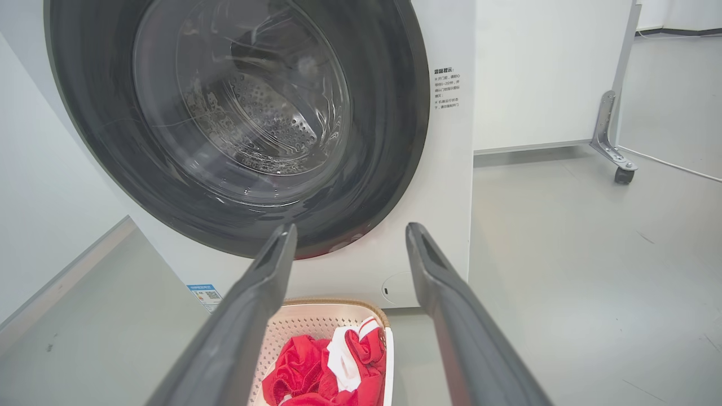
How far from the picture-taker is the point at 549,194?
0.912m

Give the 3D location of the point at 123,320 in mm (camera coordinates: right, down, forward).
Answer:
(-699, 288, 802)

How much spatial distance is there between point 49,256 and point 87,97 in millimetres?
924

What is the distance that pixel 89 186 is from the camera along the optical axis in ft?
3.416

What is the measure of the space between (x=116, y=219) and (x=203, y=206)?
1.017 m

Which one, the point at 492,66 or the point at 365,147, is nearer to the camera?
the point at 365,147

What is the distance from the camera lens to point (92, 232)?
105.2 centimetres

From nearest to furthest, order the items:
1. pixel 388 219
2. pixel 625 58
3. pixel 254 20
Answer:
1. pixel 254 20
2. pixel 388 219
3. pixel 625 58

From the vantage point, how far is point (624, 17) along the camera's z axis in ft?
2.454

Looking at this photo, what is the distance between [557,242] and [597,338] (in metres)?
0.288

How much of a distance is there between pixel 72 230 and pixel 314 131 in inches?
44.78

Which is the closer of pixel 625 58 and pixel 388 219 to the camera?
pixel 388 219

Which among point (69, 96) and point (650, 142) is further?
point (650, 142)

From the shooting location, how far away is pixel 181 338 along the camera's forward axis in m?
0.699

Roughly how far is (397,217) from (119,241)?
1.315 metres

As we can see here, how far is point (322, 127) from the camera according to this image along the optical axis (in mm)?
421

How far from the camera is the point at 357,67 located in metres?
0.341

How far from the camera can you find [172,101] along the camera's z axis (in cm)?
41.4

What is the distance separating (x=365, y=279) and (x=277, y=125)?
12.76 inches

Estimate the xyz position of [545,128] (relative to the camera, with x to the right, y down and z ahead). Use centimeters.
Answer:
(64.2, -32.9, 95.8)

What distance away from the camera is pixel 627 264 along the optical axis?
634 mm

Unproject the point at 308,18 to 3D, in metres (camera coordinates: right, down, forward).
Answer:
(-0.062, -0.242, 0.328)

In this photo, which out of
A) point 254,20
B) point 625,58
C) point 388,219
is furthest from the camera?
point 625,58
